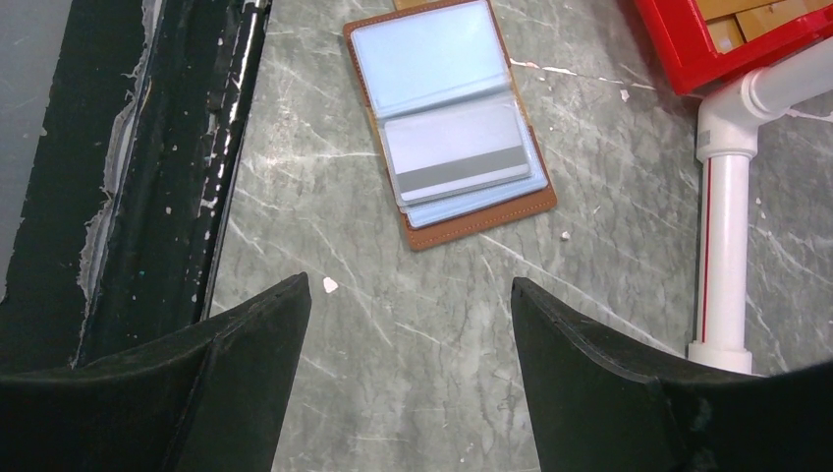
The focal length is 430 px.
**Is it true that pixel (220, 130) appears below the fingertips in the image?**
no

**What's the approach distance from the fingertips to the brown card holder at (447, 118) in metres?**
0.158

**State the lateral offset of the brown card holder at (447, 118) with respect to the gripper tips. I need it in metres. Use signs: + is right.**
+0.020

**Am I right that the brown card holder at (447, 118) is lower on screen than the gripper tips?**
no

